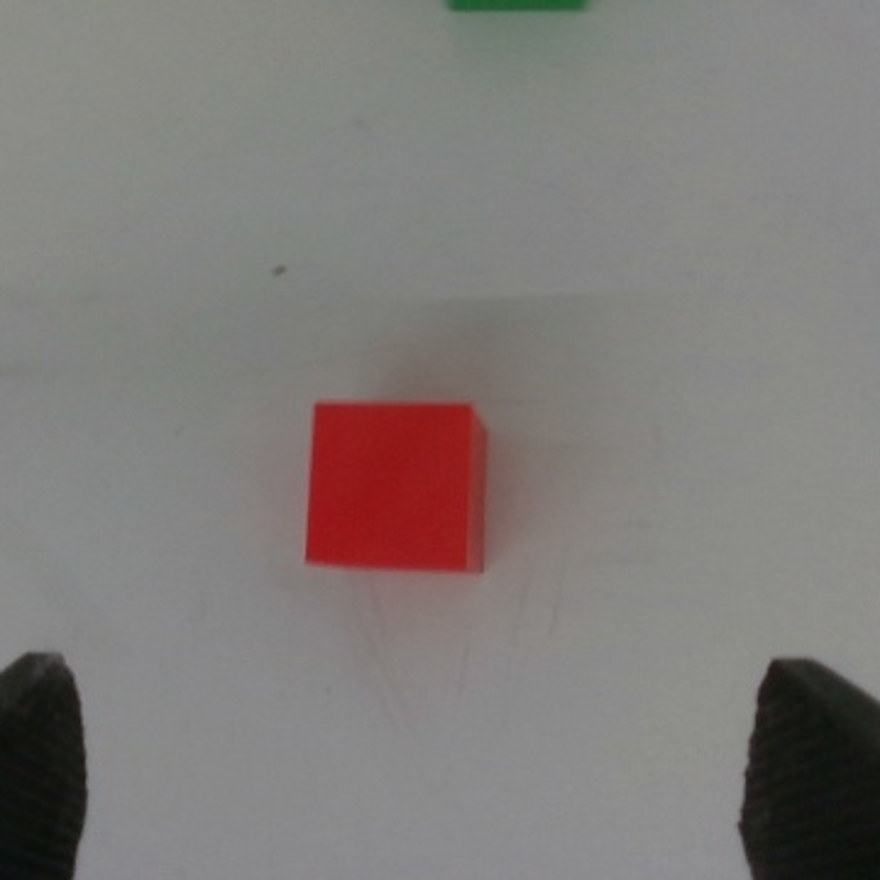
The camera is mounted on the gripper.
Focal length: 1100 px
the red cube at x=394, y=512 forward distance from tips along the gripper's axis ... 20 centimeters
